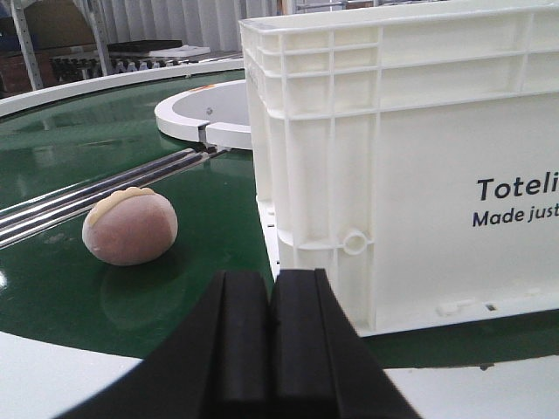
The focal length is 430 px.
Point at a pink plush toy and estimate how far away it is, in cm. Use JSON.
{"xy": [131, 227], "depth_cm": 40.8}
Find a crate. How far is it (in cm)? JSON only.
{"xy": [389, 111], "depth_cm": 24.5}
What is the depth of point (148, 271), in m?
0.43
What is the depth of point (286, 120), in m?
0.25
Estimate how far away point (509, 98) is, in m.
0.25
